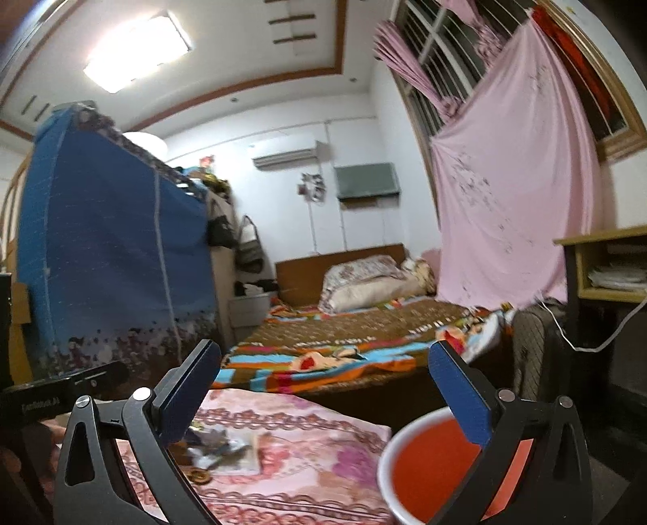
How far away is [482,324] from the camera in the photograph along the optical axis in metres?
0.837

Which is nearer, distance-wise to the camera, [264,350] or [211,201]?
[264,350]

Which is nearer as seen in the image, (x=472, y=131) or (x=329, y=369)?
(x=329, y=369)

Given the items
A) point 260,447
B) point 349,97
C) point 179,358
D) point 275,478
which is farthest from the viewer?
point 349,97

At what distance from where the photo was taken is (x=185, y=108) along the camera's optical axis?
7.990 feet

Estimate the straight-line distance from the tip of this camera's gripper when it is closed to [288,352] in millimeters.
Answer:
951

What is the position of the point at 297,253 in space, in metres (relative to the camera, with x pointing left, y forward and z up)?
(0.259, 2.760, 0.177)

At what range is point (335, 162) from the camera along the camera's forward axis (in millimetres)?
2783

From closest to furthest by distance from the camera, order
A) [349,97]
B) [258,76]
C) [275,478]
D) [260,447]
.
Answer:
1. [275,478]
2. [260,447]
3. [258,76]
4. [349,97]

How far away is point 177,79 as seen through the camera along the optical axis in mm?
1979

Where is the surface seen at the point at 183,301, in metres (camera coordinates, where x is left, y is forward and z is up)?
(0.871, 1.407, -0.200)

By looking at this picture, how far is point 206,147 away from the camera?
9.330ft

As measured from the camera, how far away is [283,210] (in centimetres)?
277.8

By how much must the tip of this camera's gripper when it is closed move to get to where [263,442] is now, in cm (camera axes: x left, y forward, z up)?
(7.2, 12.5, -18.1)

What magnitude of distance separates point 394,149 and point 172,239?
2.419 metres

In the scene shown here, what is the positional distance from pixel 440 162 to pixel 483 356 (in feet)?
4.973

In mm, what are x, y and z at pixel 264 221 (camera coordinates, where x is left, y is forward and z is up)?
(640, 2781, 554)

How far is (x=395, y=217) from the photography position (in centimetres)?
273.2

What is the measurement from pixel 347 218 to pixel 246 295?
1375 mm

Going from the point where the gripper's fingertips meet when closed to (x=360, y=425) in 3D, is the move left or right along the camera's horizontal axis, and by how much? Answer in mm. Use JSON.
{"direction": "right", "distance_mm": 58}

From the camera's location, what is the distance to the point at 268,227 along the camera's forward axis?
277.7 cm

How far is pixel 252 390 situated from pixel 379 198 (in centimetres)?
256.7

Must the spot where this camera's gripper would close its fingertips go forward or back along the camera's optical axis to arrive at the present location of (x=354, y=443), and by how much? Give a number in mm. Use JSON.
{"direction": "forward", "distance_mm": 122}

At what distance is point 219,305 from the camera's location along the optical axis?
2069mm

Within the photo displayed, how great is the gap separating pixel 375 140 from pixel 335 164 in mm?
635

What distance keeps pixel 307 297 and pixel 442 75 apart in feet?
7.873
